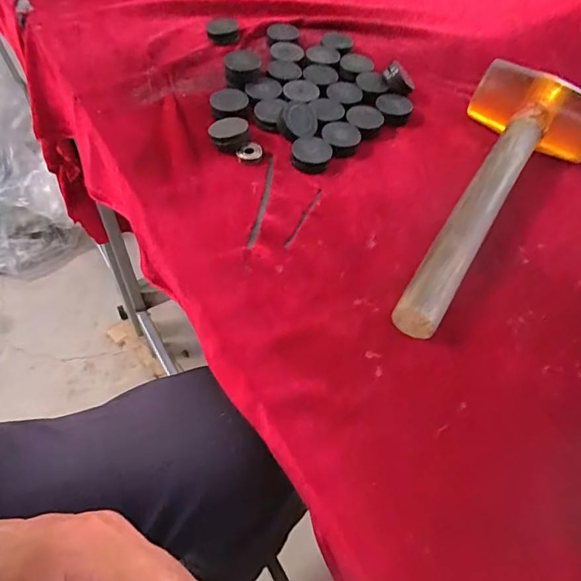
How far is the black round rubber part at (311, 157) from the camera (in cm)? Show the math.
Opposite edges: (290, 154), (332, 154)
True size: about 3.4 cm
Size in the image = 332 - 290 = 42 px
Focal length: about 490 px
Distance from the camera = focal length * true size / size in the image = 490 * 3.4 / 42 = 39.7 cm
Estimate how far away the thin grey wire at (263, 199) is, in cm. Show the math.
Opposite edges: (272, 157), (249, 249)
True size: about 7.2 cm
Size in the image = sqrt((272 - 249)^2 + (249 - 157)^2) = 95 px
Distance from the camera = focal length * true size / size in the image = 490 * 7.2 / 95 = 37.1 cm
